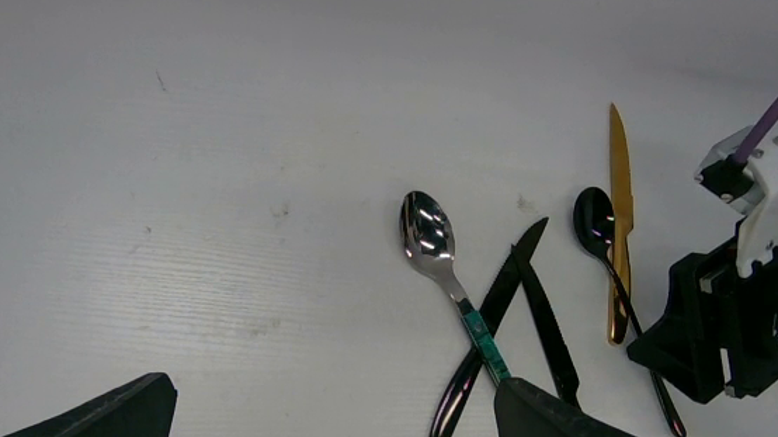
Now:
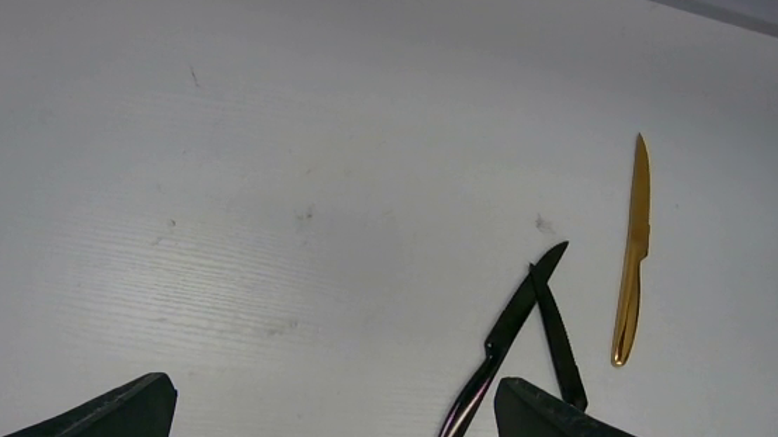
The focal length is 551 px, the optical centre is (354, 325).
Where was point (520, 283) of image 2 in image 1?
[502, 264]
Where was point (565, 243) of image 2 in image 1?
[544, 220]
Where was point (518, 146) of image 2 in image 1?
[495, 127]
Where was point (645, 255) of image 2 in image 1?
[631, 228]
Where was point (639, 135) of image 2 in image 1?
[612, 105]
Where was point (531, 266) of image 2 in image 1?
[512, 246]
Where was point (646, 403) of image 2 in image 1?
[640, 378]
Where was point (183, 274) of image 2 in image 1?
[162, 281]
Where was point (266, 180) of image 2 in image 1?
[239, 180]
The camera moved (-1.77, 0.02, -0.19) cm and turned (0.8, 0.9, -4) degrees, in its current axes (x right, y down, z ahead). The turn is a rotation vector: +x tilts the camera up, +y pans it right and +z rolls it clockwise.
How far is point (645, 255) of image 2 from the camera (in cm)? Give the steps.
In image 1: (631, 228)
Lens distortion: small
With the camera's turn undone = (631, 228) rotated by (-0.8, -0.9, 4) degrees = (625, 256)
Disparity in x = 625 - 645 = -20 px
Pixels from centre = 625 - 354 = 271 px
Depth = (focal length · move right - pixels from centre · move ahead) / disparity = (551 · (-1.77) - 271 · (-0.19)) / (-20) = (-975.27 - (-51.49)) / (-20) = -923.78 / (-20) = 46.2 cm
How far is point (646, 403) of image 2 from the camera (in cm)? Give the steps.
In image 1: (640, 378)
Lens distortion: small
With the camera's turn undone = (640, 378) rotated by (-0.8, -0.9, 4) degrees = (625, 405)
Disparity in x = 625 - 646 = -21 px
Pixels from centre = 625 - 354 = 271 px
Depth = (focal length · move right - pixels from centre · move ahead) / disparity = (551 · (-1.77) - 271 · (-0.19)) / (-21) = (-975.27 - (-51.49)) / (-21) = -923.78 / (-21) = 44.0 cm
